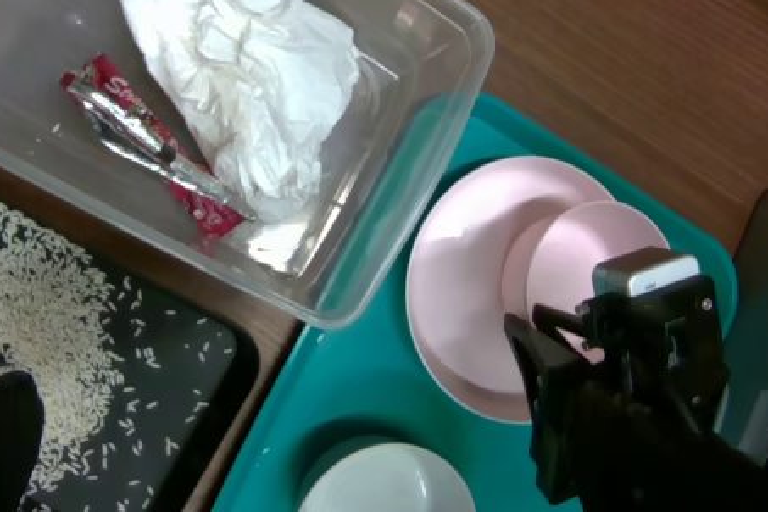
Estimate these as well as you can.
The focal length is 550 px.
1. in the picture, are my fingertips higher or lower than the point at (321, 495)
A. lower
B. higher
B
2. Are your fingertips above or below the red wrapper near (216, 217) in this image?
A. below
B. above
A
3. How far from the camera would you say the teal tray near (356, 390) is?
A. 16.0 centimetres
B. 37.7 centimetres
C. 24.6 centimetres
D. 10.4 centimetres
B
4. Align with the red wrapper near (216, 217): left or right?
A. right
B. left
B
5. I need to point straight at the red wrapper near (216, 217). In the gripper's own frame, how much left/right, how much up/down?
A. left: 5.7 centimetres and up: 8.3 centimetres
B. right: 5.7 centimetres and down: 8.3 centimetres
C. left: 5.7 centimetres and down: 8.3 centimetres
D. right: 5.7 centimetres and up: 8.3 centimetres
C
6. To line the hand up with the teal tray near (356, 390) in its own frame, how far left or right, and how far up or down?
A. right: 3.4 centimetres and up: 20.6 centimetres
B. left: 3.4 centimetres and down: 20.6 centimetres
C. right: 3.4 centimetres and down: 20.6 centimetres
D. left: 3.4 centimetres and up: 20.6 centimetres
C
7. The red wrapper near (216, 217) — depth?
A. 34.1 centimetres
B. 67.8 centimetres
A
